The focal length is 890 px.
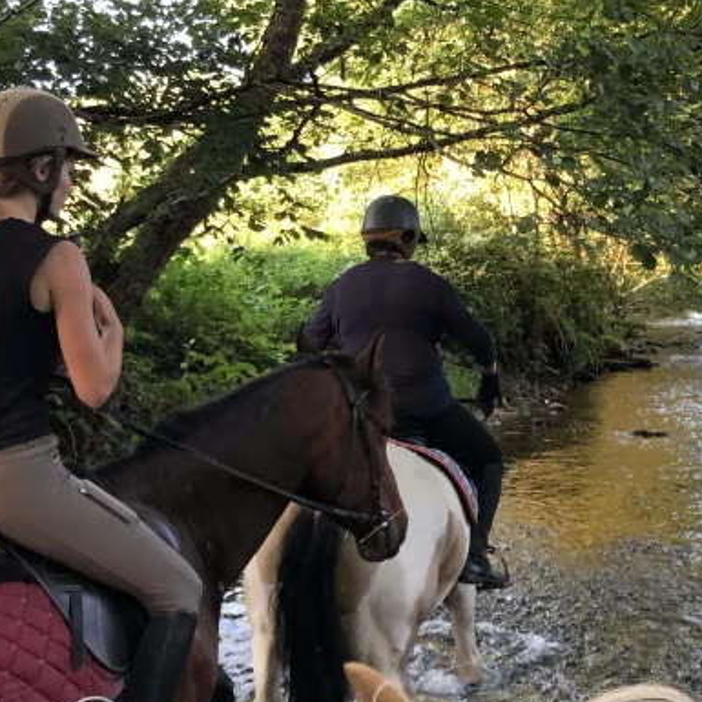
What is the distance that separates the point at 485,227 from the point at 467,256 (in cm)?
64

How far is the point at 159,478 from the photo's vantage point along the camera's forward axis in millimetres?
3257

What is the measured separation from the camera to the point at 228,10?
6737 millimetres

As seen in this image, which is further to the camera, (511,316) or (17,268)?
(511,316)

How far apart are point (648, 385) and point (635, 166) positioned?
45.5ft

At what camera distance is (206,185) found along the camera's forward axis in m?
5.66

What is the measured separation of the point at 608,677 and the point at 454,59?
15.6ft

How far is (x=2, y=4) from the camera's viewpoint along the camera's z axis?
5.87 m

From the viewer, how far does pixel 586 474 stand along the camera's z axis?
421 inches

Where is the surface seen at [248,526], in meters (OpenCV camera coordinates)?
(-0.39, 0.67, 3.42)

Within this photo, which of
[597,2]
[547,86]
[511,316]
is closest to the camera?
[547,86]

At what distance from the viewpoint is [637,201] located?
501 centimetres

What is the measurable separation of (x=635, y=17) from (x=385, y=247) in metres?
2.63

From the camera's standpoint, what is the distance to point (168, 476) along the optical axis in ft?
10.7

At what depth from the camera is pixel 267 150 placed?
5.82 m

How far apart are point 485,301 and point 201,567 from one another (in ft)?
43.5

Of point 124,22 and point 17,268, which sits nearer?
point 17,268

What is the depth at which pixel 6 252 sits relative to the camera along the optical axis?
2.47 metres

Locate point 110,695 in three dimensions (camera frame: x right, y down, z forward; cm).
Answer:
(-70, 101, 264)

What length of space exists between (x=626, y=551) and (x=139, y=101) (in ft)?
17.9

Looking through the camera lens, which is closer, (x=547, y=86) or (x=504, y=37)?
(x=547, y=86)

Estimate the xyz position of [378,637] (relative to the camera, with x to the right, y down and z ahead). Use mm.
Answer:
(129, 1330, 4112)

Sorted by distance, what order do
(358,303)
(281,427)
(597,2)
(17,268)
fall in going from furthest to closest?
1. (597,2)
2. (358,303)
3. (281,427)
4. (17,268)
